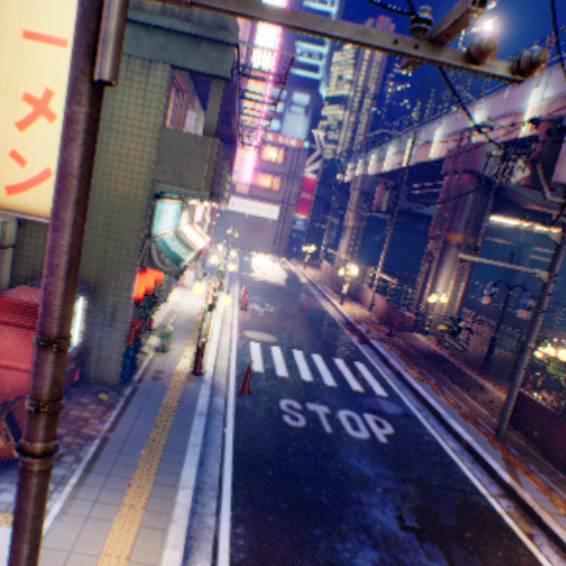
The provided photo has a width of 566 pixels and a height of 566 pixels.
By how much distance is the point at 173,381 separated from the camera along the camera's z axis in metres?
11.4

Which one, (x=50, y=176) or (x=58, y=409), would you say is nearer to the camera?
(x=58, y=409)

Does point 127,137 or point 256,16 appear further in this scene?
point 127,137

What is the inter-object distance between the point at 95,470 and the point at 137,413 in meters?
2.18

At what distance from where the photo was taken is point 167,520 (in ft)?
21.0

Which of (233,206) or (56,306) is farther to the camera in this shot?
(233,206)

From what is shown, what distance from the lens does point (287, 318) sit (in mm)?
22816

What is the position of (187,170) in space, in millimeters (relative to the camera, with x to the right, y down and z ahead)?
(-1919, -2194, 9978)

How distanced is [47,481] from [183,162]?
304 inches

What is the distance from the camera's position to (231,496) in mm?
7671

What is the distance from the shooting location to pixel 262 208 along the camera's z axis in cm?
5616

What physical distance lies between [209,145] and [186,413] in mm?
5358

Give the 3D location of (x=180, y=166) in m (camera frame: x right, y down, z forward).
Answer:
(-2.07, -2.28, 9.95)

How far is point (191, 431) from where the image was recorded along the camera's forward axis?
9.12 m

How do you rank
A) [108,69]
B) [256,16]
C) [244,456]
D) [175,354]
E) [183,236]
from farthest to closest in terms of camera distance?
[183,236]
[175,354]
[244,456]
[256,16]
[108,69]

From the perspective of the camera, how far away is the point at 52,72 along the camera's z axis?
19.2 ft

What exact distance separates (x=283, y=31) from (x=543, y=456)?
8111cm

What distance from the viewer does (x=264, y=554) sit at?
6507mm

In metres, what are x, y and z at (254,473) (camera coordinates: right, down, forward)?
(-0.51, 3.37, 8.55)

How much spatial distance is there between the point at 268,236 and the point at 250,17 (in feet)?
178

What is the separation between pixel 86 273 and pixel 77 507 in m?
5.12

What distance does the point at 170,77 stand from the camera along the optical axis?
1070 centimetres

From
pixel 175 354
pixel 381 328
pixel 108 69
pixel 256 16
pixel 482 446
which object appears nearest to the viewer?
pixel 108 69
